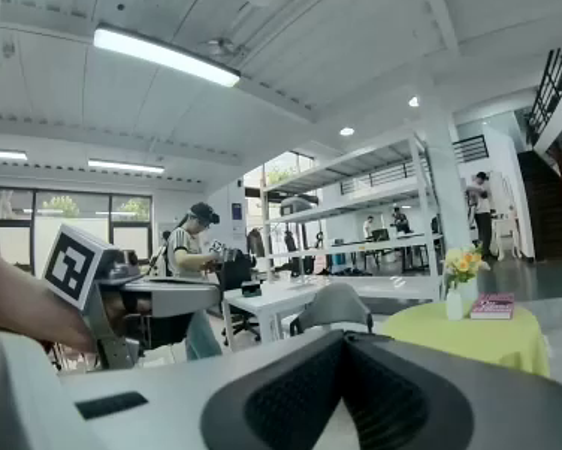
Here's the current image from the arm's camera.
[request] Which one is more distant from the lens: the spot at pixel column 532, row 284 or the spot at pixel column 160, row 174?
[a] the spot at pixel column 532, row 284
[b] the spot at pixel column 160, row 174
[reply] b
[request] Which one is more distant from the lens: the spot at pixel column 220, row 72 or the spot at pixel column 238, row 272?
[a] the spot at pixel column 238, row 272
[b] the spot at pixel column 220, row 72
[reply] a
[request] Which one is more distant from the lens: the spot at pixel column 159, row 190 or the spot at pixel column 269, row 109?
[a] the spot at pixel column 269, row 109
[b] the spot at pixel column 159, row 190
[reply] b
